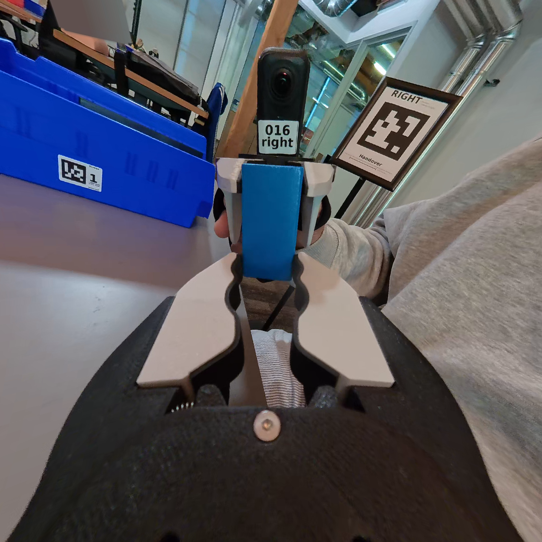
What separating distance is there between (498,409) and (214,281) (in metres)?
0.24

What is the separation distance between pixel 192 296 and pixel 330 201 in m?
3.19

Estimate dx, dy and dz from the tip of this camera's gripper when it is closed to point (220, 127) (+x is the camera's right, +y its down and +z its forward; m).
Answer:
(-1.111, -3.118, 4.819)

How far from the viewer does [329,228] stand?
0.33 metres

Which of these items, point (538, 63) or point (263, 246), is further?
point (538, 63)

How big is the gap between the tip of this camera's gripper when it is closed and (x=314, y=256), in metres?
0.19

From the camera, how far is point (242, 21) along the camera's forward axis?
4635 mm

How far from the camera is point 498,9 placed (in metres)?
1.86

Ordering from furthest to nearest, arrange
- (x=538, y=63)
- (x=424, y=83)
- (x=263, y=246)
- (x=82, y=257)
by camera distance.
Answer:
(x=424, y=83), (x=538, y=63), (x=82, y=257), (x=263, y=246)

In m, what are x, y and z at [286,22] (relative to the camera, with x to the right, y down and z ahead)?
(0.140, -2.299, 2.101)

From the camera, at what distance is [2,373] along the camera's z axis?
124 mm

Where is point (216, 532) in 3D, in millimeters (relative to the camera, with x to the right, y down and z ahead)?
(-9, 43, 37)

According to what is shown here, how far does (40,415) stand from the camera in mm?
118

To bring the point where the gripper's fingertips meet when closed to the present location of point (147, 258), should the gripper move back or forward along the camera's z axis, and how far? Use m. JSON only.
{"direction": "forward", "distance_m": 0.107}

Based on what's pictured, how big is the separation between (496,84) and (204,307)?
134.89 inches

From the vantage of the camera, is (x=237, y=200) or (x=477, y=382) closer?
(x=237, y=200)

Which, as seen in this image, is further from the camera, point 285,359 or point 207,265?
point 285,359

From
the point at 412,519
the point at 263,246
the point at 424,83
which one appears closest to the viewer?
the point at 412,519

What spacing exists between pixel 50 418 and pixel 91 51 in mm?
1757

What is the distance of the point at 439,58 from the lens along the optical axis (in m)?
2.39

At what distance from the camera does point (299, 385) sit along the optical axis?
299 millimetres

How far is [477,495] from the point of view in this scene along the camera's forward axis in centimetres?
4.3

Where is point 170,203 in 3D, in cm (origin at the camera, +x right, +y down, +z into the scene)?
(-13.8, -9.2, 31.0)

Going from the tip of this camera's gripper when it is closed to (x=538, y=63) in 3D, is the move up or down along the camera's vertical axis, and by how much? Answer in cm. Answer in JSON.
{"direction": "up", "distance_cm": 172.6}

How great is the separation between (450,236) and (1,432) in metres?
0.40

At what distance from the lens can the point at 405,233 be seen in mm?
327
